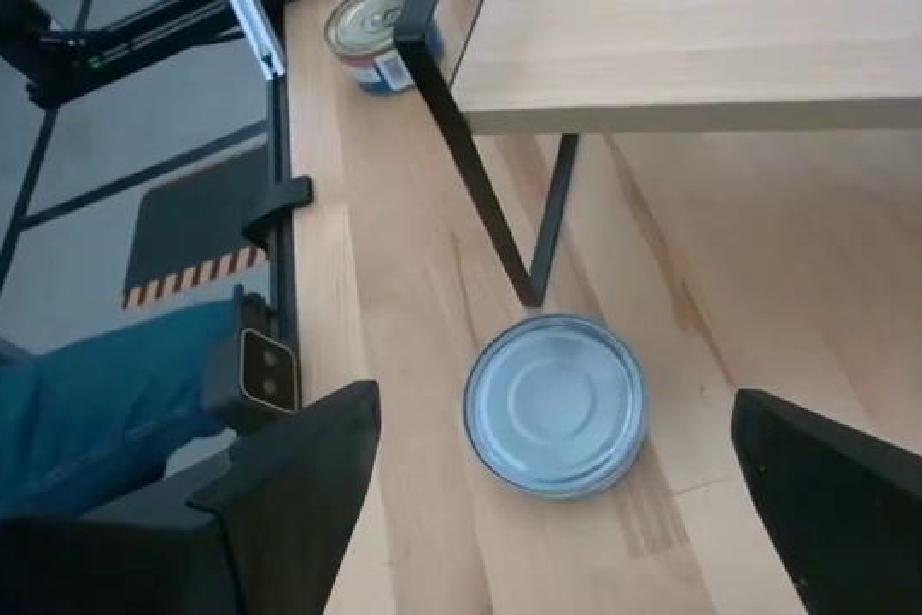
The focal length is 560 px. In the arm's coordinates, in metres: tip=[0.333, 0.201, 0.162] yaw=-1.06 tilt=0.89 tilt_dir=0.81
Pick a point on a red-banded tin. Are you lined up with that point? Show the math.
Red-banded tin: at (373, 28)
Spot straight below the gripper: (659, 513)
Gap right in the image ≈ -0.162 m
Gap up in the image ≈ 0.341 m
Image right, in the arm's axes = (cos(yaw), sin(yaw)) = (cos(-1.06), sin(-1.06)) = (0.489, -0.872)
Image up, in the arm's axes = (-sin(yaw), cos(yaw)) = (0.872, 0.489)
Move = gap right * image right + gap up * image up = -0.162 * (0.489, -0.872) + 0.341 * (0.872, 0.489) = (0.218, 0.308) m
Target = tip + move = (0.333, 0.201) + (0.218, 0.308) = (0.551, 0.509) m
Distance to move = sqrt(0.218^2 + 0.308^2) = 0.377 m
Lined up (within 0.02 m)? 0.377 >= 0.02, so no
